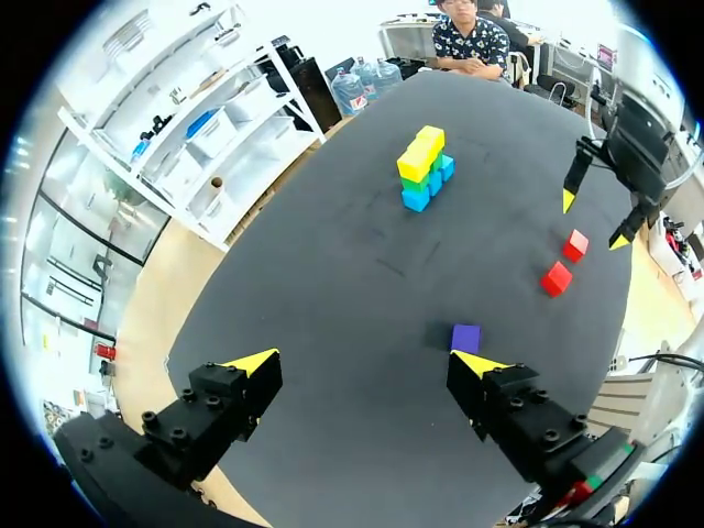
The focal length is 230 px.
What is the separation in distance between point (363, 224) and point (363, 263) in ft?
0.22

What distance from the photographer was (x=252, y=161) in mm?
1592

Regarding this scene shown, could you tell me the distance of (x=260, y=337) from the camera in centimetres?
33.0

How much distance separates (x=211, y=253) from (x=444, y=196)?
5.916ft

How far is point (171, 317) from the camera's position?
1.47 m

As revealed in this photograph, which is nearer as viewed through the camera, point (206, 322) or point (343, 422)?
point (343, 422)

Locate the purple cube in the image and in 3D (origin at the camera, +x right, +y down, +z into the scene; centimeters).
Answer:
(465, 336), at (11.1, 7.2, 22.5)

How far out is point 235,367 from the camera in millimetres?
74

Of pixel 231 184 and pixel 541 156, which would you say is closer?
pixel 541 156

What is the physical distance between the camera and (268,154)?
1.48 m

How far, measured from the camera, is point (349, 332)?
295 millimetres

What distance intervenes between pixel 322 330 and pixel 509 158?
1.419 feet

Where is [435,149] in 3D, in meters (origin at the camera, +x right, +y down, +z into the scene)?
(0.101, -0.167, 0.281)

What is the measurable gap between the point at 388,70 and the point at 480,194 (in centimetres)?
181.2

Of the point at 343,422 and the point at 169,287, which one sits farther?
the point at 169,287

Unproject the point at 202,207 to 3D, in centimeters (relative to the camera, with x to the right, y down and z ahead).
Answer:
(-106.7, -41.2, 124.0)

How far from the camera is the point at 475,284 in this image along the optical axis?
10.65 inches

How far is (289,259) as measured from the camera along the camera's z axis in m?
0.37
